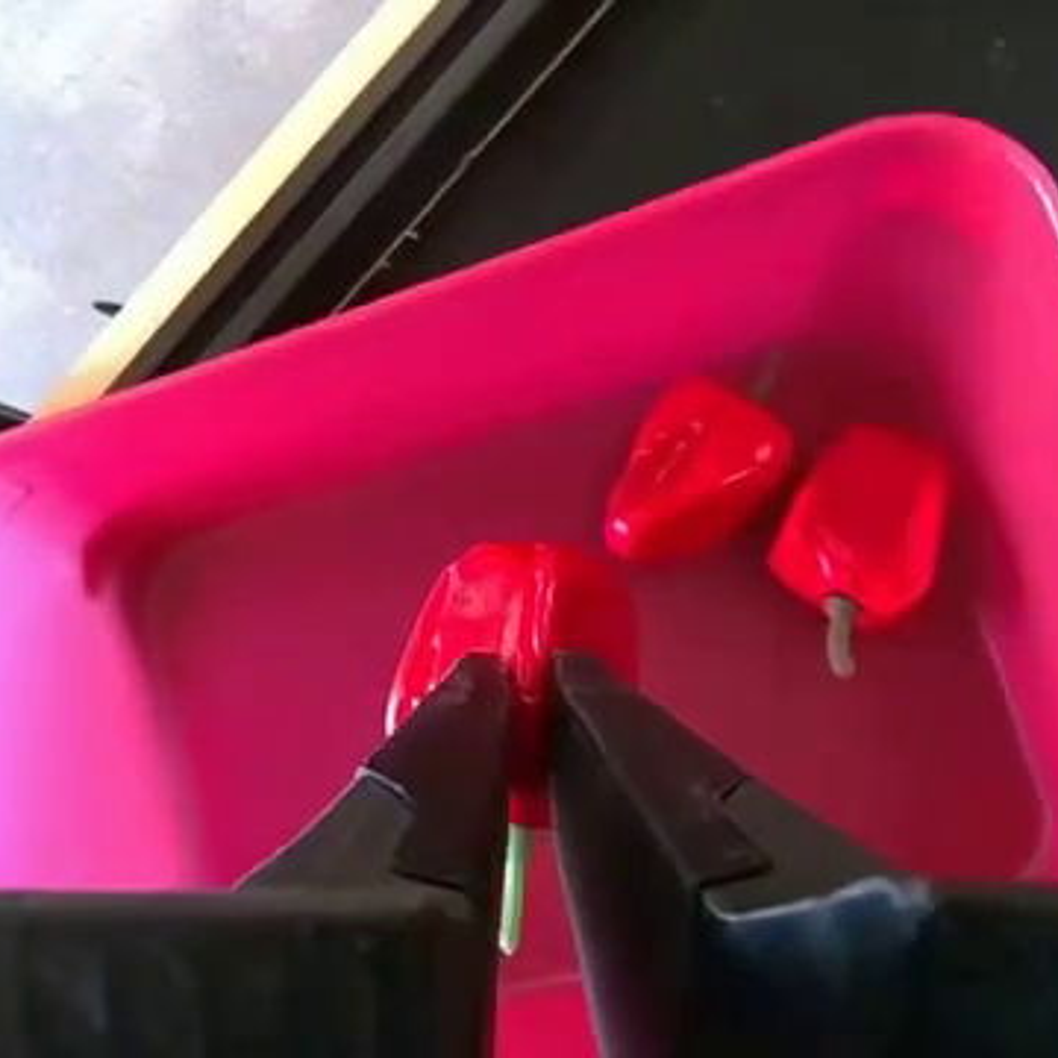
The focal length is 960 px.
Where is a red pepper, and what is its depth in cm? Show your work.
Location: (862, 527)
Edges: (804, 598), (936, 456)
Size in pixels = sqrt((936 - 804)^2 + (598 - 456)^2) = 194 px
Physical size: about 3.3 cm
Distance = focal length * physical size / size in pixels = 960 * 3.3 / 194 = 16.3 cm
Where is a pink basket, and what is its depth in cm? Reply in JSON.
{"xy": [168, 556], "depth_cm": 20.5}
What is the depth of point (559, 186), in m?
0.194
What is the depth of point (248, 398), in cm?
16.4
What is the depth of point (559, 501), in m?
0.184
